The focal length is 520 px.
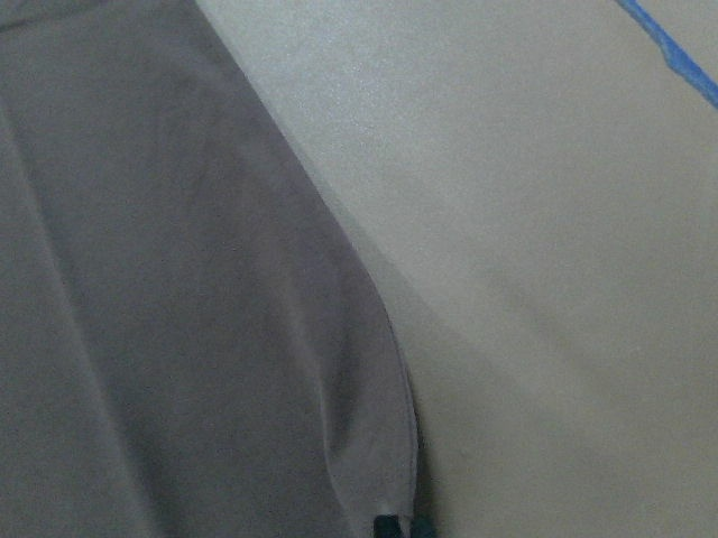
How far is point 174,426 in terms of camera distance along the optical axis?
8.41 inches

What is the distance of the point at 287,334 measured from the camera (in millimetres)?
216

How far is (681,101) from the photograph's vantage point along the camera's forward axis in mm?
216

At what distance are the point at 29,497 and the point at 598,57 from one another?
305 millimetres

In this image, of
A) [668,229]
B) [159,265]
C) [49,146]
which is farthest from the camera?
[49,146]

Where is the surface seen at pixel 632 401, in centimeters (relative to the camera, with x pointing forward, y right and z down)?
(19.3, 10.1, 5.0)

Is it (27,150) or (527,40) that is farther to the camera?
(27,150)

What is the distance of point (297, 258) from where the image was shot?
223 millimetres

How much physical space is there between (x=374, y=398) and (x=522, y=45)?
16.7 cm

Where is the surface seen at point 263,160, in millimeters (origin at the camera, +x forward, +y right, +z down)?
(236, -44, -49)

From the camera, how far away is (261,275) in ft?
0.734

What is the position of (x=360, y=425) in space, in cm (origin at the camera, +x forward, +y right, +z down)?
(20.1, 0.0, 6.1)

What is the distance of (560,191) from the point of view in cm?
21.5

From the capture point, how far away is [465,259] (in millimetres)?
214

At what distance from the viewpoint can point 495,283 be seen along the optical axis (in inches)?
8.26

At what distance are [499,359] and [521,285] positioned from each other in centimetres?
3.1

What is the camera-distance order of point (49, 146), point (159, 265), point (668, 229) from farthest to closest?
point (49, 146), point (159, 265), point (668, 229)

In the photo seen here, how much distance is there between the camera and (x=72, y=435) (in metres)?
0.218

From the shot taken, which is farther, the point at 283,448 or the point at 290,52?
the point at 290,52

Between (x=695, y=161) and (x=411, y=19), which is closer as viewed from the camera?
(x=695, y=161)

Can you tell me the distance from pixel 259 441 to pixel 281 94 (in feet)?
0.508

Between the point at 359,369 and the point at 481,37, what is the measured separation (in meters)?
0.158

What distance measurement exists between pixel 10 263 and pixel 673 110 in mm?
301
